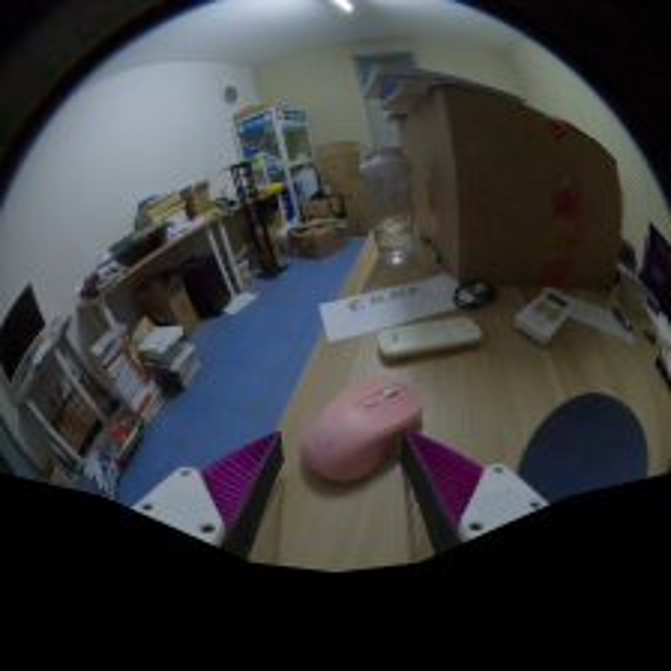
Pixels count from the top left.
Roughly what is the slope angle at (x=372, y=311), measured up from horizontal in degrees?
1°.
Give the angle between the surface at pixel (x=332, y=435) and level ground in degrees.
20°.
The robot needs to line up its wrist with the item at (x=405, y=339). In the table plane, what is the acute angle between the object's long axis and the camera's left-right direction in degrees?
2°.
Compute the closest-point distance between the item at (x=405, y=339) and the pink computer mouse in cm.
6.0 centimeters.
